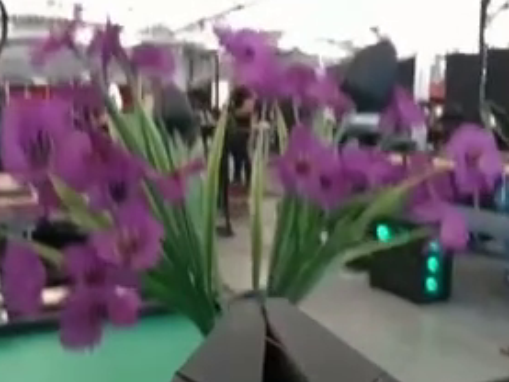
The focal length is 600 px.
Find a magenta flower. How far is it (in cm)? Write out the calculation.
Position in the image: (22, 267)
Endpoints: (22, 241), (22, 316)
Span in the image = 316 - 241 = 75 px
Real span ~ 3.4 cm
Depth = focal length * real span / span in the image = 600 * 3.4 / 75 = 27.2 cm
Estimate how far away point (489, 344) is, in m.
2.88
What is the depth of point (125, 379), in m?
0.62
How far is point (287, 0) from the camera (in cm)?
523.7
